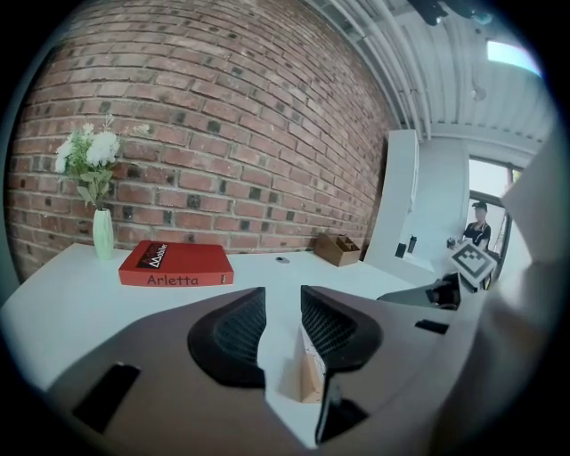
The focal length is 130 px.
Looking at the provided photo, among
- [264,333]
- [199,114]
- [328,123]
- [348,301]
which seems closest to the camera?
[348,301]

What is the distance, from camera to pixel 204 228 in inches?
14.98

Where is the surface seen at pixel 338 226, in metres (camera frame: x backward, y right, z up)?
(-0.802, 0.347, -0.013)

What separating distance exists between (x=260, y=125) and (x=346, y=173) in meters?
0.557

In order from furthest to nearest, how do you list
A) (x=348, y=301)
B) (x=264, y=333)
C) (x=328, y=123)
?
(x=328, y=123), (x=264, y=333), (x=348, y=301)

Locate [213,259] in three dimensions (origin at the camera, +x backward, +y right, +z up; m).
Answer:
(-0.317, -0.180, -0.090)

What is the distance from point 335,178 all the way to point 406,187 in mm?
736

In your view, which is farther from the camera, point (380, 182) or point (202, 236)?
point (380, 182)

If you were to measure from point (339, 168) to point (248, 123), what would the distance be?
1.718ft

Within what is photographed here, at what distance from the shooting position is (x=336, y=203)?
728mm

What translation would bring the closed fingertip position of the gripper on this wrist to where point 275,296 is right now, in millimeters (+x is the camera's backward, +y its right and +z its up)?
(-180, -26, -113)

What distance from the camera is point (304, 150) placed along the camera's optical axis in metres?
0.517

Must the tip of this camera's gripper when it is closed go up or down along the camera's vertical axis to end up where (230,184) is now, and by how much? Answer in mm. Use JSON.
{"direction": "up", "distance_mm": 178}

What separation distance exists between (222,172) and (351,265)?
0.651m

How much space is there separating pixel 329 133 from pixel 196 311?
0.777 metres

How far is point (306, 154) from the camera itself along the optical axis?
20.88 inches

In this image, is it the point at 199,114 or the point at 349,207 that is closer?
the point at 199,114

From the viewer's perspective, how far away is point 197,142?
306 millimetres

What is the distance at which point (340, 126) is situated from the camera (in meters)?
0.607

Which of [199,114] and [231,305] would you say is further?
[199,114]

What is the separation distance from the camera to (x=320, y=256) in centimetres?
62.8

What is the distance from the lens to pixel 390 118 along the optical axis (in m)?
1.068

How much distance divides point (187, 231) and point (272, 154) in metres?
0.377

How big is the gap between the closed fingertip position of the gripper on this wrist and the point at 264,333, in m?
0.153

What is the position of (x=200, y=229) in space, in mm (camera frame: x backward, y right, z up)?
(-375, -253, -15)

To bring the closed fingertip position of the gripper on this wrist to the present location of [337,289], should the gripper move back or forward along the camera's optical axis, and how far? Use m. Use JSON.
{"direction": "forward", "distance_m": 0.255}

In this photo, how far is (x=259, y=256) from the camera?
0.485 m
